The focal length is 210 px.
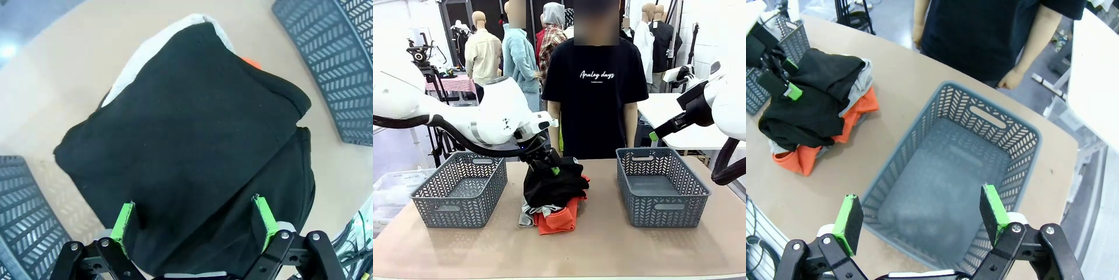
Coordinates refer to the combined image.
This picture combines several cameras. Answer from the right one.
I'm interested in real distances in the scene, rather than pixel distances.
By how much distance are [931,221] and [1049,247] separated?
0.355 meters

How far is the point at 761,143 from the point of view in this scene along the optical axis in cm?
43.5

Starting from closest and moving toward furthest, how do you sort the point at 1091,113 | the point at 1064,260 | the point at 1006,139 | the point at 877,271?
1. the point at 1064,260
2. the point at 877,271
3. the point at 1006,139
4. the point at 1091,113

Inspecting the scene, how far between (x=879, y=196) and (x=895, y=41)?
1.775 metres

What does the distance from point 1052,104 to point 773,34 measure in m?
1.768

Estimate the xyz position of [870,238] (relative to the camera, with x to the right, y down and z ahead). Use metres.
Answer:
(-0.124, 0.188, 0.390)

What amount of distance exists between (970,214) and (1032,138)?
0.656 ft

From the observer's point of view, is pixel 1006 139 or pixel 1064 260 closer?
pixel 1064 260

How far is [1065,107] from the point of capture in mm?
1535

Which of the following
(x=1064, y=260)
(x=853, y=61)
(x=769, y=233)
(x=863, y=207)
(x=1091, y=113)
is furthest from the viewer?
(x=1091, y=113)

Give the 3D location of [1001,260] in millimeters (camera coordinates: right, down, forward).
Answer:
(28, 47, 75)

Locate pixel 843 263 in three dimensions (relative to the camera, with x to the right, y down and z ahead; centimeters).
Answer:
(-3.7, 4.9, 7.3)

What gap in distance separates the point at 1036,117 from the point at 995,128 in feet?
0.610

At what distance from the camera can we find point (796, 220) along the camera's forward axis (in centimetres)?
38.2

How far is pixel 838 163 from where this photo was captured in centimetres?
44.1

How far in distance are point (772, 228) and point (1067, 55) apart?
2492 millimetres

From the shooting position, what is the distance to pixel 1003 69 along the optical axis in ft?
2.068

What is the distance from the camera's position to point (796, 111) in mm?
323

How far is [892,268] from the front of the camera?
372 mm

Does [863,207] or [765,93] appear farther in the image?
[765,93]

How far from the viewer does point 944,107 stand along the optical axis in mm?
464

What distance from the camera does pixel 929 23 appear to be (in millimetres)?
611

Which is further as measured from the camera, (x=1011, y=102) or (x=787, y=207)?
(x=1011, y=102)
